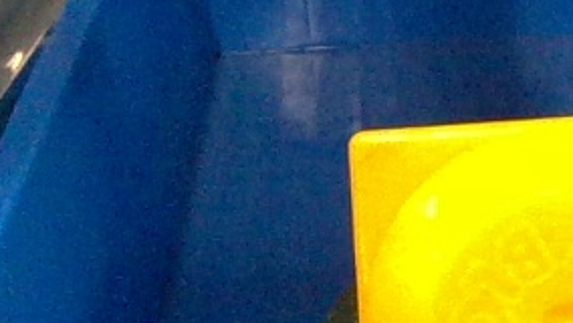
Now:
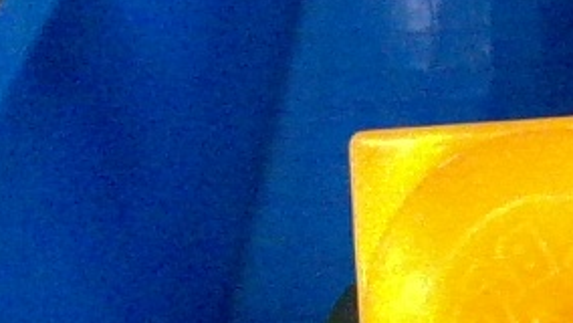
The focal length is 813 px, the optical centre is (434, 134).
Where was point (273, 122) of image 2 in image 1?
[198, 161]
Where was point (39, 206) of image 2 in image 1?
[77, 177]
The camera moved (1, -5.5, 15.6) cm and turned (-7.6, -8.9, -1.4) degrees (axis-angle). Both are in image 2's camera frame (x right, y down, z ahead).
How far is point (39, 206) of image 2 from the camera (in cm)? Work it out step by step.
Same point in image 1: (77, 177)
Lens distortion: small
Corrected for the turn = (77, 177) rotated by (7.6, 8.9, 1.4) degrees = (219, 63)
Parallax in x = 219 − 39 = 180 px
Pixels from centre = 219 − 434 = -215 px
Depth = (focal length × move right − pixels from centre × move ahead) / parallax = (813 × 1 − (-215) × 15.6) / 180 = (813 − (-3354)) / 180 = 4167 / 180 = 23.1 cm
